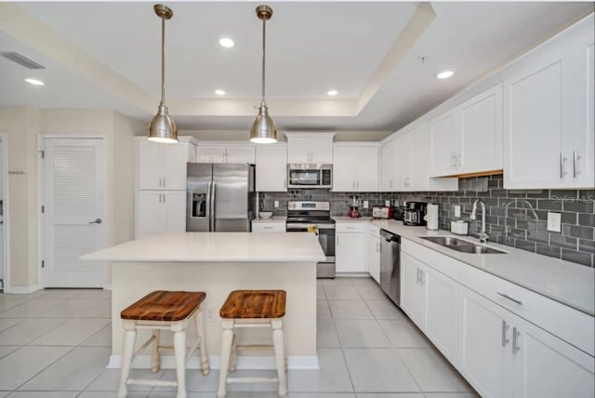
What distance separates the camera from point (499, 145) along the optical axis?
1864 mm

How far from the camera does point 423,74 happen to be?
7.98ft

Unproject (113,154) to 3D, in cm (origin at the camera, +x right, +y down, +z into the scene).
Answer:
(-253, -61, 359)

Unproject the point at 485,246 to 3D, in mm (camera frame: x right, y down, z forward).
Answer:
(1571, 400, 2176)

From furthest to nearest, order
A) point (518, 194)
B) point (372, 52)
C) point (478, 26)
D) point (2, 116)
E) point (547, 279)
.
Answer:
point (2, 116)
point (372, 52)
point (518, 194)
point (478, 26)
point (547, 279)

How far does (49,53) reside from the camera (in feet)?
7.20

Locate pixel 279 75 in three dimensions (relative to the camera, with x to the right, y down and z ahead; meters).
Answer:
(-0.20, -1.39, 2.94)

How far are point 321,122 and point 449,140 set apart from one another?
1.97 metres

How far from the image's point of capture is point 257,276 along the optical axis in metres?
2.03

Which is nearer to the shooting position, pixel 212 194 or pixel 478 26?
pixel 478 26

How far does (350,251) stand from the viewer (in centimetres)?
407

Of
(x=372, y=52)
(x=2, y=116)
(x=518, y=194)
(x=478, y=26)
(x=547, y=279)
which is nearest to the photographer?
(x=547, y=279)

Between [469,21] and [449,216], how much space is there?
2028 millimetres

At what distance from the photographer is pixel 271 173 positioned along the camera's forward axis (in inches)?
172

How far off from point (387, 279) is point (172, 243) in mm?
2469

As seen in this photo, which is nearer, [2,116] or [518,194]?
[518,194]

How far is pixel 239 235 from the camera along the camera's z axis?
8.46 ft

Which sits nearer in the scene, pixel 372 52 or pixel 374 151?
pixel 372 52

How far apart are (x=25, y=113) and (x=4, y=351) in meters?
2.89

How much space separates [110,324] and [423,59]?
12.7 ft

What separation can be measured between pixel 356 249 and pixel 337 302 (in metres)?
1.09

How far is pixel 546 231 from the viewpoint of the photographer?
184 centimetres

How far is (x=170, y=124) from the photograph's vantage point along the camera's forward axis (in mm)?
1989
